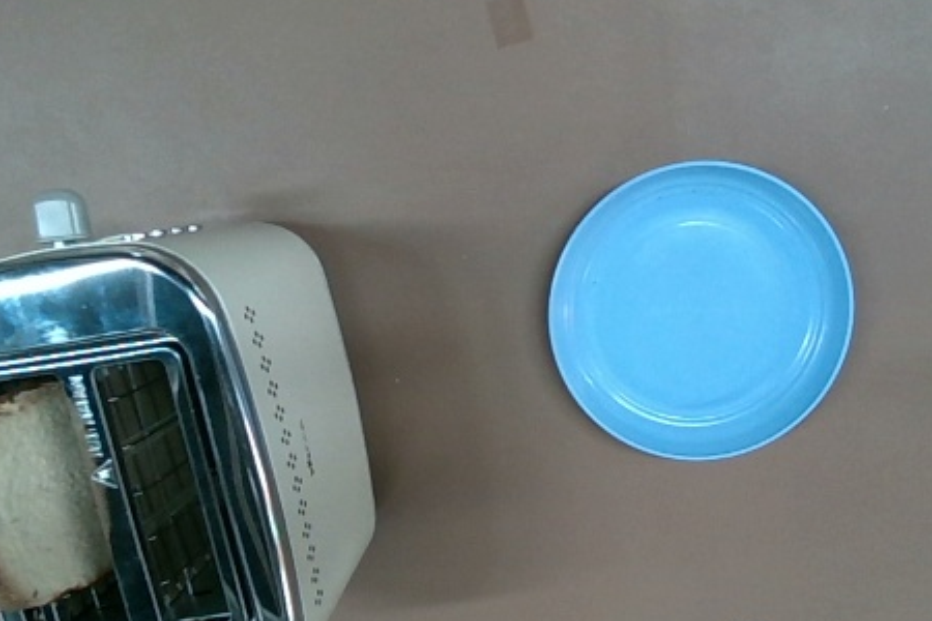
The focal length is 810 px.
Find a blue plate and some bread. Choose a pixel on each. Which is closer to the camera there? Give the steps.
Blue plate: pixel (701, 313), depth ≈ 54.3 cm
Bread: pixel (15, 497), depth ≈ 36.6 cm
Comparison: 36.6 < 54.3
Closer to the camera: bread
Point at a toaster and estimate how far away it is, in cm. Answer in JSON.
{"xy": [191, 342], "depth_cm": 37.3}
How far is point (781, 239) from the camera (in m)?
0.528
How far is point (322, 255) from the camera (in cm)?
54.6
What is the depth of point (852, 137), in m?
0.524
